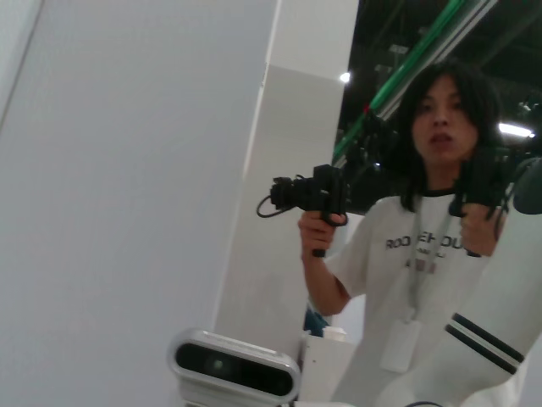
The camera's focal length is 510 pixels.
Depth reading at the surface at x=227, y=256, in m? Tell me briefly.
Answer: Around 0.80 metres.
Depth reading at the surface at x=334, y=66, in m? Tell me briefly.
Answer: Around 2.06 metres.
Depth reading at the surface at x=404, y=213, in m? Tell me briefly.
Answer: Around 1.07 metres.
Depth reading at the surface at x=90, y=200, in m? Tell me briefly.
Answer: Around 0.80 metres.
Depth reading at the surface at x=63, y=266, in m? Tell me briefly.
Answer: Around 0.77 metres.
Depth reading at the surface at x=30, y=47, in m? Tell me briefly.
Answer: Around 0.85 metres.
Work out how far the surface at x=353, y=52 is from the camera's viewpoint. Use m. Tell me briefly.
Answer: About 5.05 metres.
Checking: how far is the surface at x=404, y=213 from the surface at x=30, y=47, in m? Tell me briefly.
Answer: About 0.76 metres.
